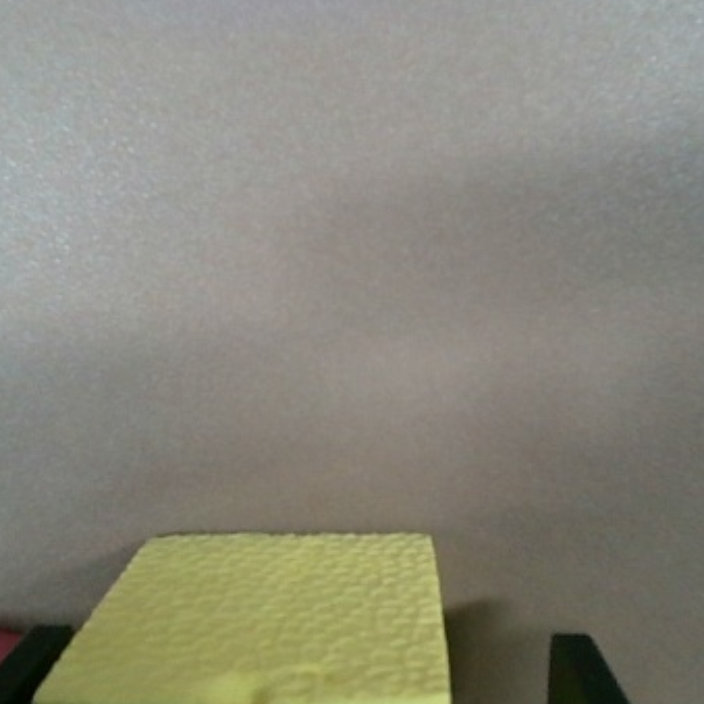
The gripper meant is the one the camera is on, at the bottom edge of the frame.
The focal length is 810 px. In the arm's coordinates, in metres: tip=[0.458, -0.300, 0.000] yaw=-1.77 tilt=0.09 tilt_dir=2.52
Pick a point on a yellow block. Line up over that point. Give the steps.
Yellow block: pixel (256, 696)
Where the gripper would land: (316, 654)
Gap right in the image ≈ -0.003 m
Gap up in the image ≈ 0.025 m, after correcting for the viewing angle (in raw pixels, the point is below the landing spot)
Image right, in the arm's axes = (cos(yaw), sin(yaw)) = (cos(-1.77), sin(-1.77)) = (-0.198, -0.980)
Image up, in the arm's axes = (-sin(yaw), cos(yaw)) = (0.980, -0.198)
Move = gap right * image right + gap up * image up = -0.003 * (-0.198, -0.980) + 0.025 * (0.980, -0.198) = (0.025, -0.002) m
New position = tip + move = (0.458, -0.300) + (0.025, -0.002) = (0.483, -0.302) m
Length of the move = sqrt(0.025^2 + (-0.002)^2) = 0.025 m
Lined up already (within 0.02 m)? 0.025 >= 0.02, so no
